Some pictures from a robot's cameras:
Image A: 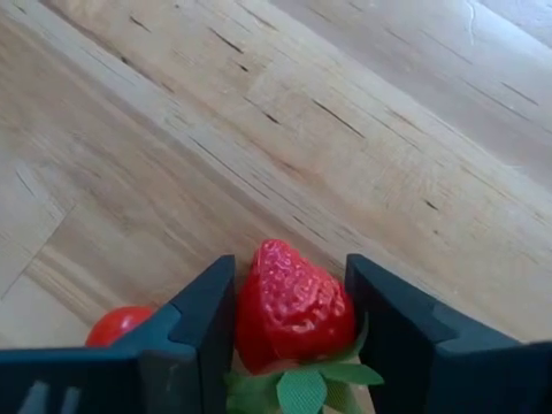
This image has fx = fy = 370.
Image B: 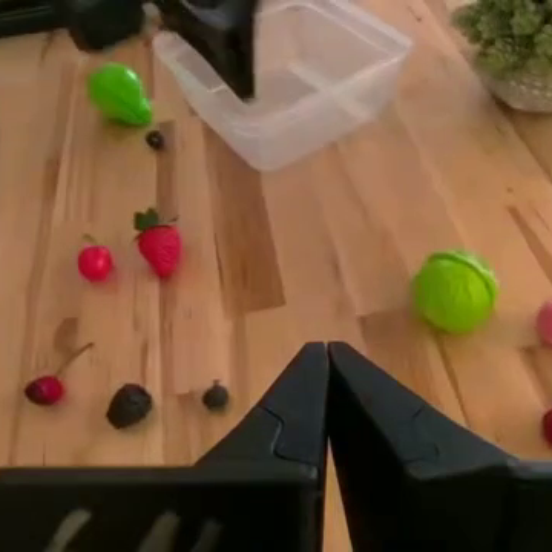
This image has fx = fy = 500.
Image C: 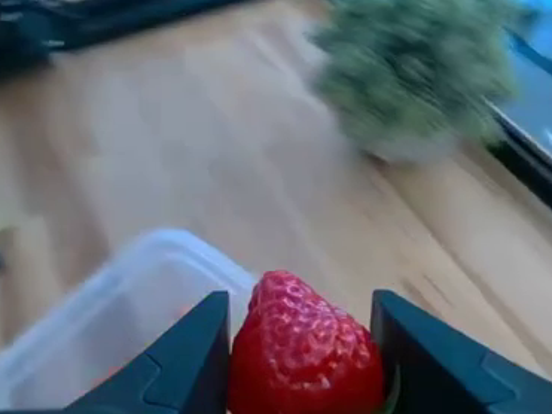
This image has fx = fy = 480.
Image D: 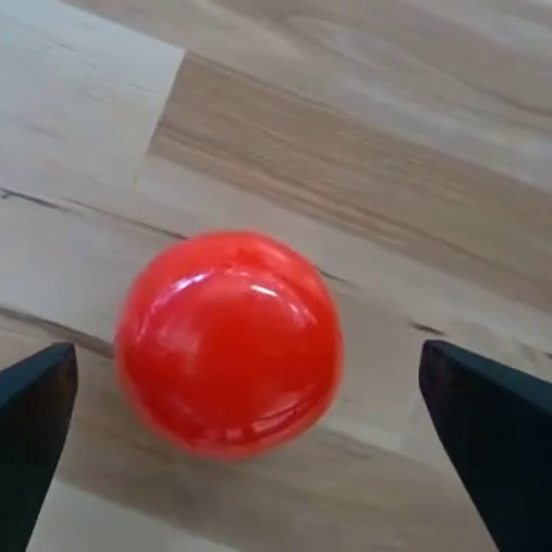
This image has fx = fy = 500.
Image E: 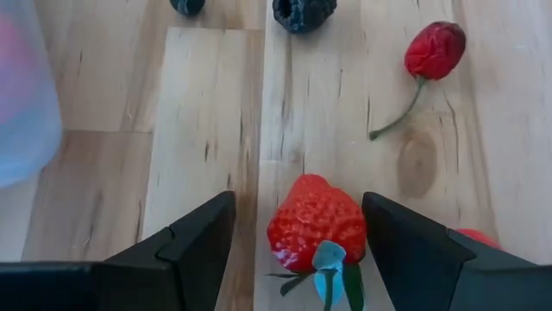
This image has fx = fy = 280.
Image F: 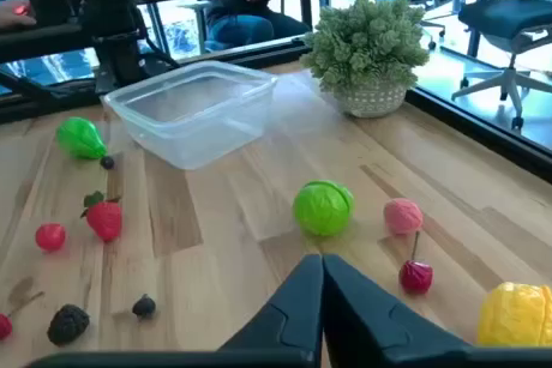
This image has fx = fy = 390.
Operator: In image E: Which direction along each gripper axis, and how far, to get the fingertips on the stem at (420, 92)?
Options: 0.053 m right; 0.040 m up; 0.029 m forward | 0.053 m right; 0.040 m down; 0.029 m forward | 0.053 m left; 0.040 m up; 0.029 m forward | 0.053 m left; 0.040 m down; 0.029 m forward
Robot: 0.053 m right; 0.040 m up; 0.029 m forward
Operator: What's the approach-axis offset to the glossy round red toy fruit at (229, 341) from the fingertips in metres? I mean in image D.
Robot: 0.005 m
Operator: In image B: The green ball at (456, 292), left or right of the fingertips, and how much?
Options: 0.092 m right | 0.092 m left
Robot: 0.092 m right
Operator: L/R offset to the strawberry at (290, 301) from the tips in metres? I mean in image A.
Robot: 0.003 m left
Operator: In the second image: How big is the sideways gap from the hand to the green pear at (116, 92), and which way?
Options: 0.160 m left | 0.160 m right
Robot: 0.160 m left
